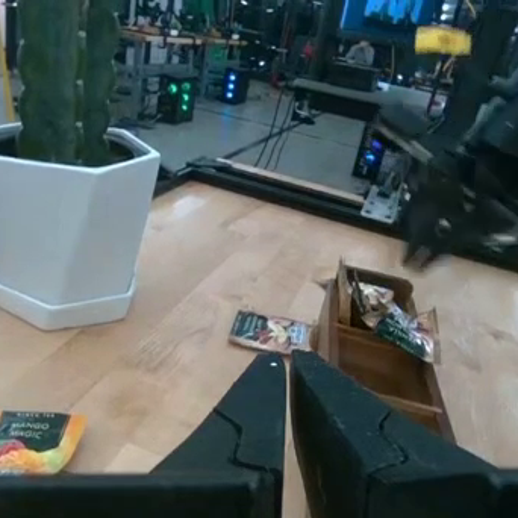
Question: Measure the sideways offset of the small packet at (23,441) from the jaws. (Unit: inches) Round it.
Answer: left by 5in

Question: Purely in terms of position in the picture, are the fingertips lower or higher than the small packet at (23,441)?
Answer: higher

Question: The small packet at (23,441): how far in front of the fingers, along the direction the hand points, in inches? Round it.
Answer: about 5in

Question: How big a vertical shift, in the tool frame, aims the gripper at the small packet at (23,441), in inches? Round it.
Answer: down by 5in

